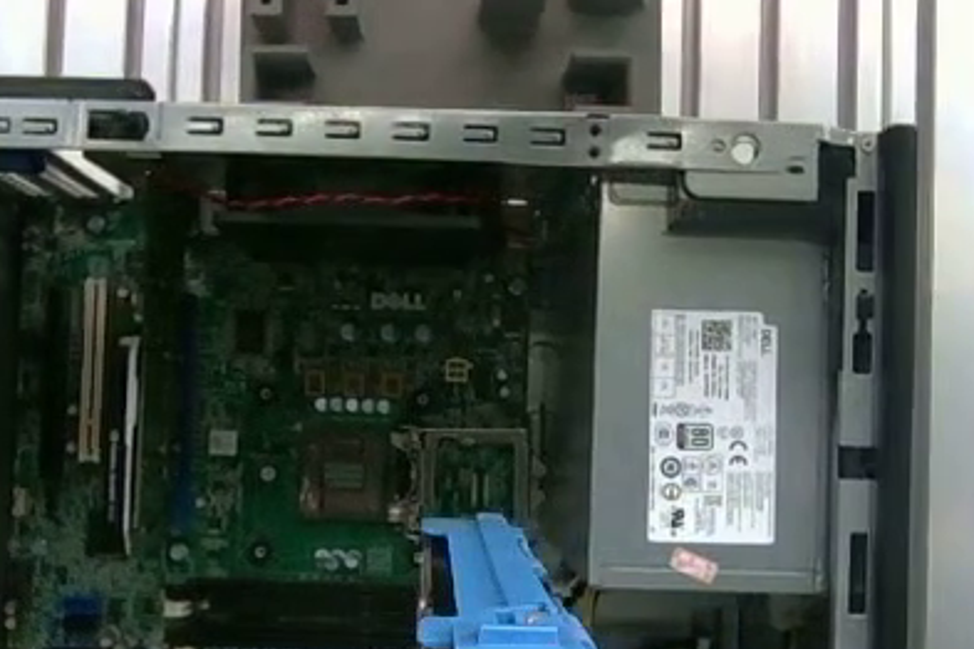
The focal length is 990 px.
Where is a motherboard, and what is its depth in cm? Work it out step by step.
Location: (254, 412)
Edge pixels: (15, 449), (532, 479)
Apparent size = √((532 − 15)² + (479 − 449)²) = 518 px
True size ≈ 24.4 cm
Distance from the camera = focal length × true size / apparent size = 990 × 24.4 / 518 = 46.6 cm
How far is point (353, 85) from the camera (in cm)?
48.2
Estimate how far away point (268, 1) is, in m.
0.475
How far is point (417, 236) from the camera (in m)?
0.360
